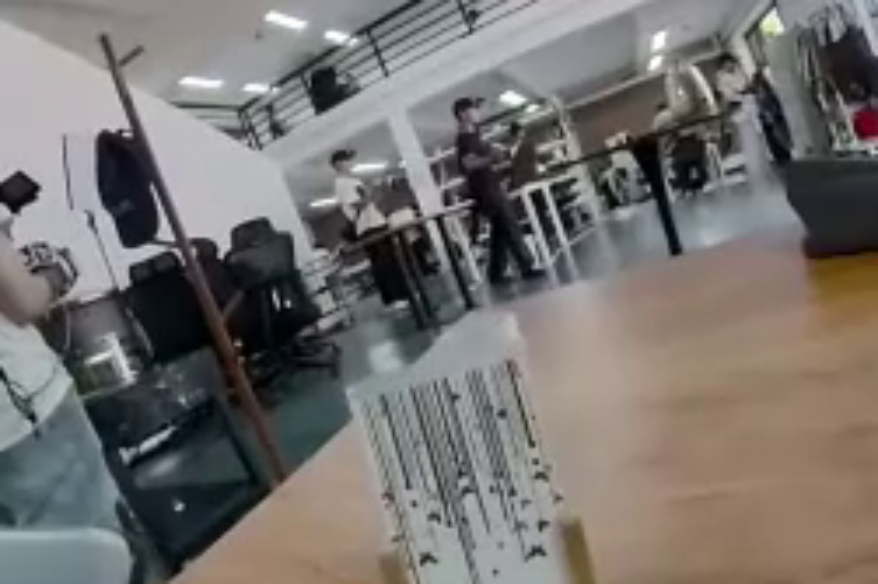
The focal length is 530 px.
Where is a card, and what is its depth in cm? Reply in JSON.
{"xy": [466, 456], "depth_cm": 25.0}
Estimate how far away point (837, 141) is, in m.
3.746
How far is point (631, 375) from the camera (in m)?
0.500
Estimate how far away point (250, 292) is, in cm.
356.4
